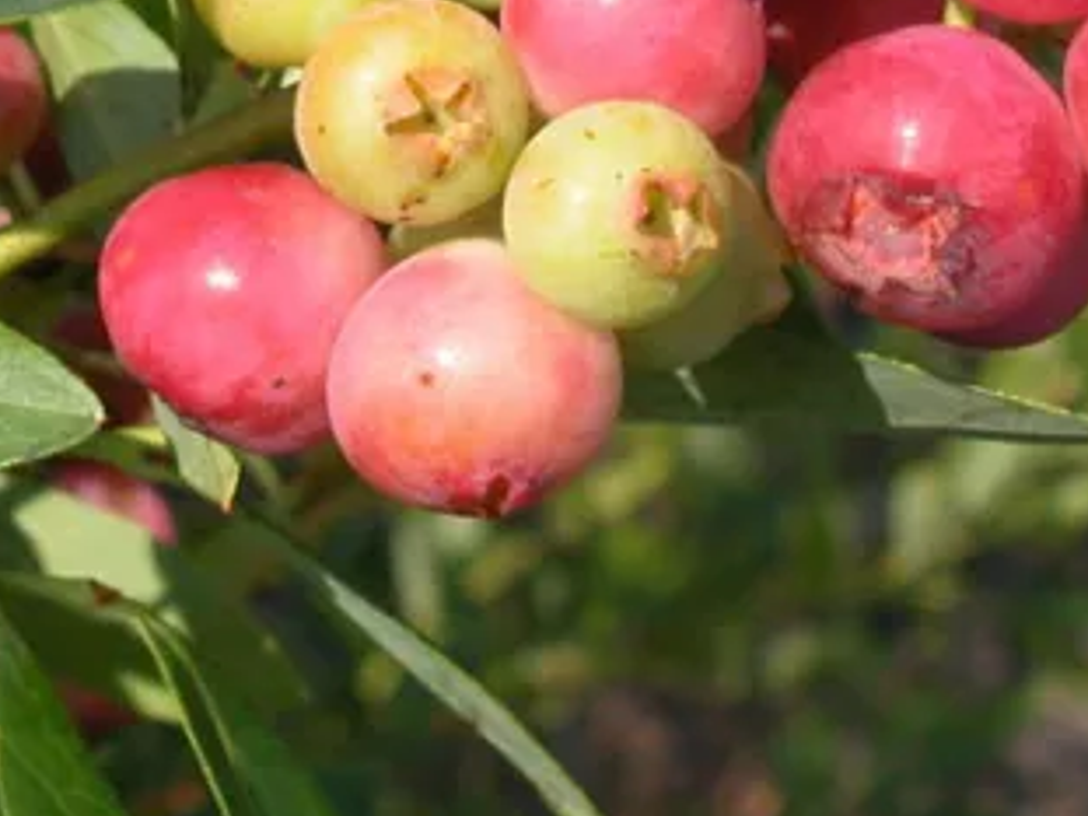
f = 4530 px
Camera distance of the ripe pink blueberry located at (x=932, y=180)? Measure in centimeters. Roughly is fine. Don't use digits.
Answer: eighteen centimetres
